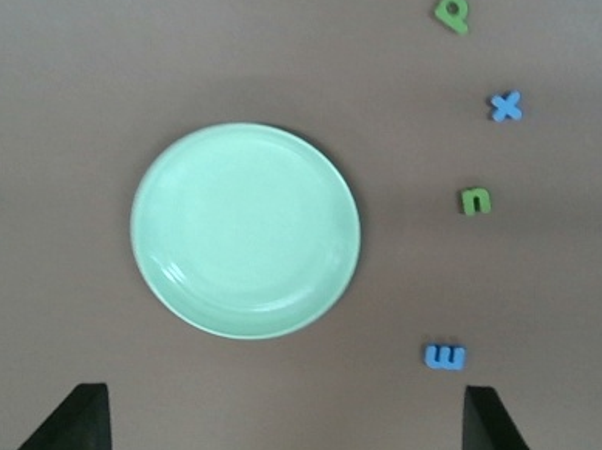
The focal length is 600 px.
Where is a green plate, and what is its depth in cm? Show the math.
Position in the image: (245, 229)
Endpoints: (164, 150), (325, 311)
Apparent span = sqrt((325 - 164)^2 + (311 - 150)^2) = 228 px
Actual span ≈ 20.2 cm
Depth = focal length * actual span / apparent span = 600 * 20.2 / 228 = 53.2 cm
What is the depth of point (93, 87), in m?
0.520
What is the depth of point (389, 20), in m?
0.509
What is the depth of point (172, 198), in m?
0.539
